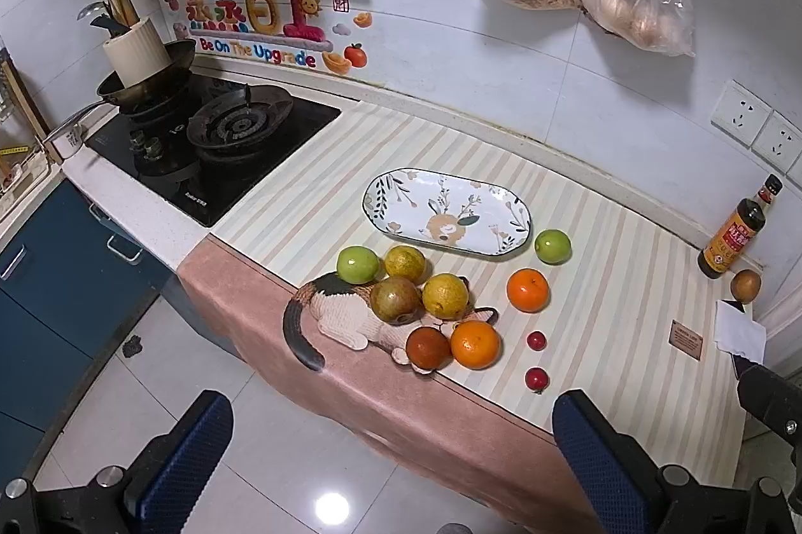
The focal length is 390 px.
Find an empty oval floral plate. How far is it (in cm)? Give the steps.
Location: (447, 211)
Opposite edges: (363, 195), (531, 231)
Size in pixels = √((531 - 363)² + (231 - 195)²) = 172 px
True size ≈ 28.5 cm
Depth = focal length · true size / size in pixels = 390 · 28.5 / 172 = 64.6 cm
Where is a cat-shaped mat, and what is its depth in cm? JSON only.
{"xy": [338, 321], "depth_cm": 55.0}
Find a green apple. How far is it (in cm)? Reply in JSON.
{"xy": [553, 246], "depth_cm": 56.4}
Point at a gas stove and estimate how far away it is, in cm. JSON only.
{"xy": [218, 140], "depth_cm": 75.6}
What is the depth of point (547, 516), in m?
0.455
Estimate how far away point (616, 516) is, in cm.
7.0
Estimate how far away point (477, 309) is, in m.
0.557
